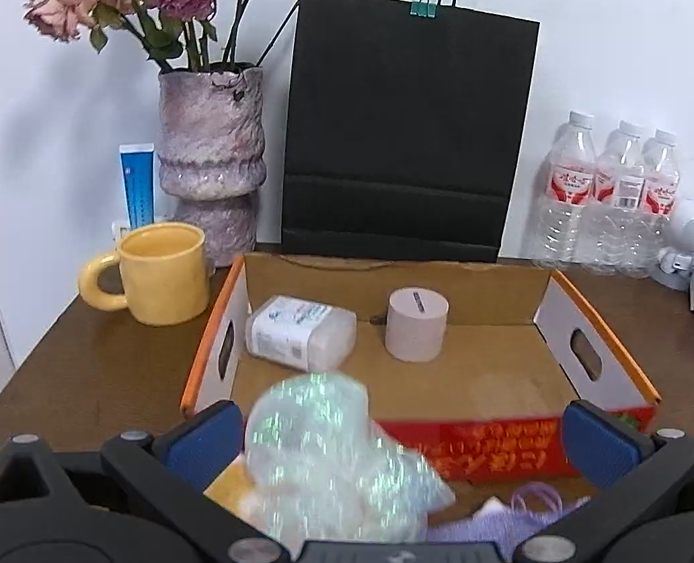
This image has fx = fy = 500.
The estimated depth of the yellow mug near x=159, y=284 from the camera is 18in.
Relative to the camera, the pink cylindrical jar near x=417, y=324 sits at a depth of 17in.
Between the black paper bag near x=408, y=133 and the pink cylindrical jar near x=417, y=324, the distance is 8in.
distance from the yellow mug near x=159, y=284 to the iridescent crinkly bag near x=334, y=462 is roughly 12in
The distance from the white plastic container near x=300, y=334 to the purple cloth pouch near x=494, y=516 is 9in.
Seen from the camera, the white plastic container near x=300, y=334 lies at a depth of 16in.
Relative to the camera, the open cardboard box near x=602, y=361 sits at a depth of 15in.
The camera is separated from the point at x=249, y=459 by 9in.
